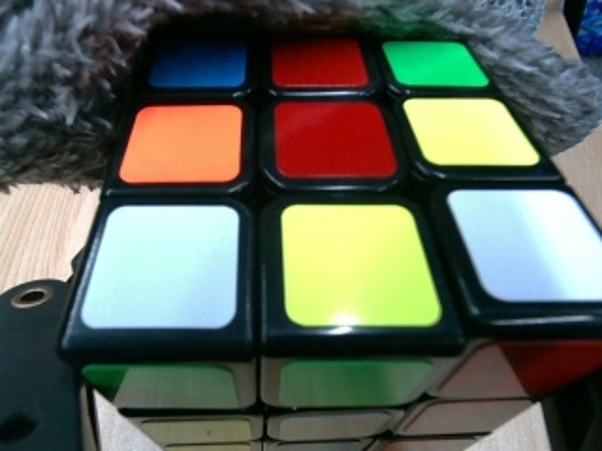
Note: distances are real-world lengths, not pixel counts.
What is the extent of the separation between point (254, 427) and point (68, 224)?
0.18 m

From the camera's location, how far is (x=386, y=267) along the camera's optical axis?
5.1 centimetres

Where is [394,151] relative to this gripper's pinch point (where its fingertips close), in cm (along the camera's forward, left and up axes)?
(-4.9, -1.3, 1.3)

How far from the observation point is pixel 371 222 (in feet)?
0.18

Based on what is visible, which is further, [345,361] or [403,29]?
[403,29]

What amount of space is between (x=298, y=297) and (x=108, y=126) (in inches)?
1.76

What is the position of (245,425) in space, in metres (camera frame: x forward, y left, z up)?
(0.069, 0.010, -0.034)

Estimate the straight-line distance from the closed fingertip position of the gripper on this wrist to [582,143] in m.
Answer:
0.17

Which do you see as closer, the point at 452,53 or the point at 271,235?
the point at 271,235

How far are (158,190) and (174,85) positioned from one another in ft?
0.07

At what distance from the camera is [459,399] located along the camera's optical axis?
0.06 meters

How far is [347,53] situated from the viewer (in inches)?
2.92

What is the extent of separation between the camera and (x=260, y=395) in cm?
5.7

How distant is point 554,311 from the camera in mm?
49

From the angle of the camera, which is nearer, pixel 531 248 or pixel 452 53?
pixel 531 248

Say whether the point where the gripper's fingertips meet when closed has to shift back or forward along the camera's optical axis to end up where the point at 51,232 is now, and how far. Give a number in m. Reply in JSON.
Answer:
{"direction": "forward", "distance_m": 0.089}

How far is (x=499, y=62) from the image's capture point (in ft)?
0.25

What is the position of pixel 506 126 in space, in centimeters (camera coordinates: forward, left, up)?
(6.7, -3.2, 1.6)

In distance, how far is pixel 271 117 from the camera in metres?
0.07

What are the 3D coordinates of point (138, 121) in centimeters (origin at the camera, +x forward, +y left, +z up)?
(6.2, 2.6, 1.6)

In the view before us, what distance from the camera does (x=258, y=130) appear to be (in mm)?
65

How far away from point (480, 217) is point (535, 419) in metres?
0.13

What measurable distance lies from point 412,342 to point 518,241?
0.02 metres

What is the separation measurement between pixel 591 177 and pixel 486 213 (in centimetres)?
17.8

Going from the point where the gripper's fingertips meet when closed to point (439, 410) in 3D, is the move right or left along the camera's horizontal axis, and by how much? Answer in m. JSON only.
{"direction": "right", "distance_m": 0.021}
